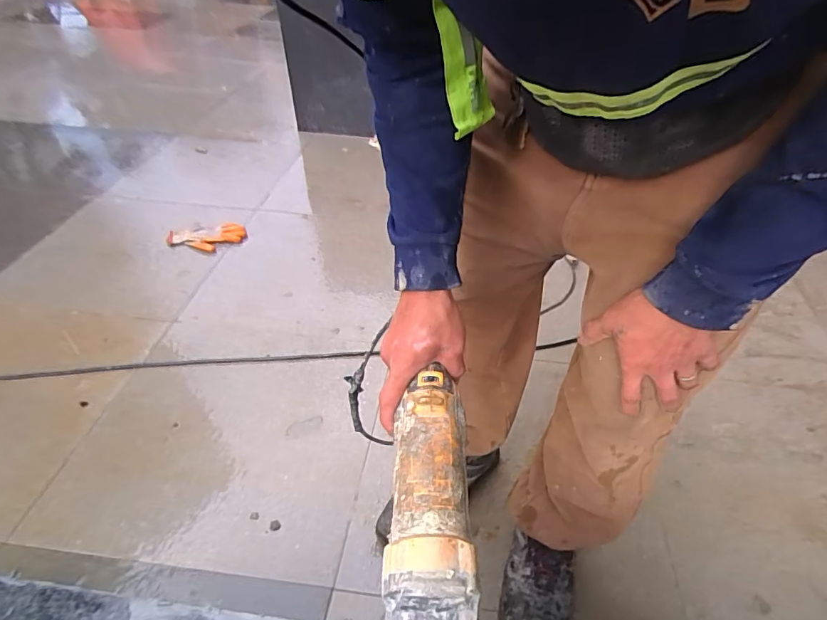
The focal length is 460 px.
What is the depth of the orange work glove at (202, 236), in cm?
148.3
